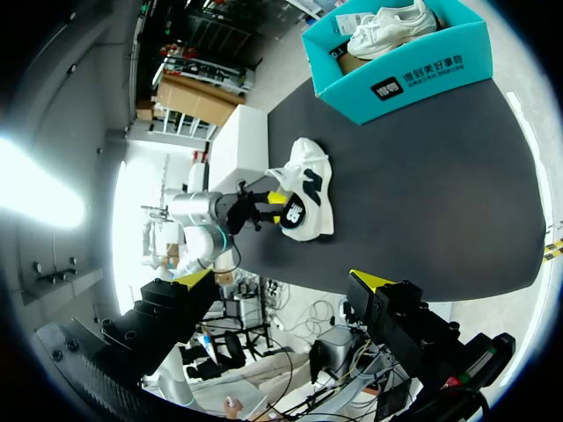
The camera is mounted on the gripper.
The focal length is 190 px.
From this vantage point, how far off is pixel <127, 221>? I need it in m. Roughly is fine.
3.36 m
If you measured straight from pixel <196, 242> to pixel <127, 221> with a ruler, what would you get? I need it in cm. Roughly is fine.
458 cm
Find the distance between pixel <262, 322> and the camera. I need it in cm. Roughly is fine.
195 cm
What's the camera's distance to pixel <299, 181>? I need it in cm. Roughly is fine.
44 cm
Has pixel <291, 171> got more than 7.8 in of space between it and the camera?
yep
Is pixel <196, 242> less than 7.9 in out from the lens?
nope
